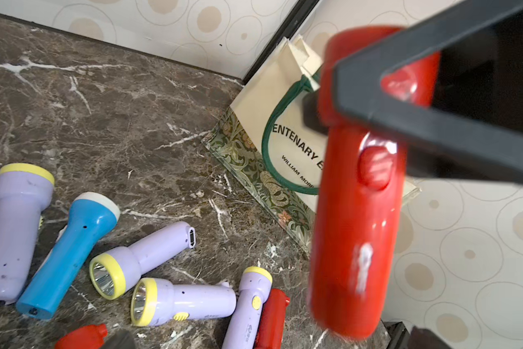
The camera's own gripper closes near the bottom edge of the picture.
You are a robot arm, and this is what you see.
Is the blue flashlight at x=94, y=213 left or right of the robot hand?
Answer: Hmm, left.
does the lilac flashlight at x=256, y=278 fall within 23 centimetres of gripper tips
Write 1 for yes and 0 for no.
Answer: 0
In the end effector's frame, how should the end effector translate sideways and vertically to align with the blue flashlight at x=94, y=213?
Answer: To line the gripper up with the blue flashlight at x=94, y=213 in its own frame, it should move 18.6 centimetres left and 6.7 centimetres down.
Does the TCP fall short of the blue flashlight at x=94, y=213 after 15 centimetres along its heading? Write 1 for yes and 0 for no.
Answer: 1
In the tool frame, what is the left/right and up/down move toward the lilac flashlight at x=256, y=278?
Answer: The gripper should go 2.0 centimetres left and 19.4 centimetres down.
